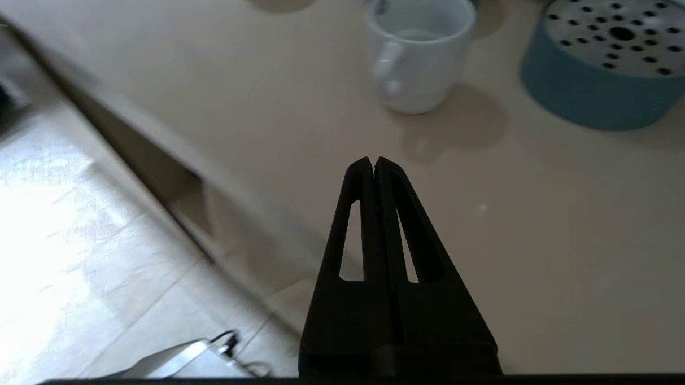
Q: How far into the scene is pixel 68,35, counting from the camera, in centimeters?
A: 45.2 cm
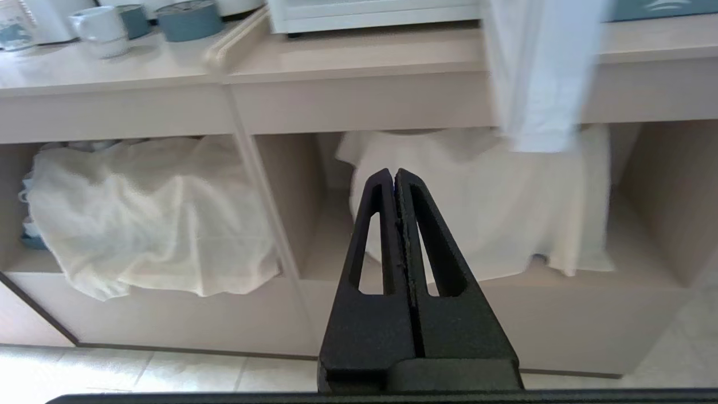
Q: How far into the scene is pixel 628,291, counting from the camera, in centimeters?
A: 76.8 cm
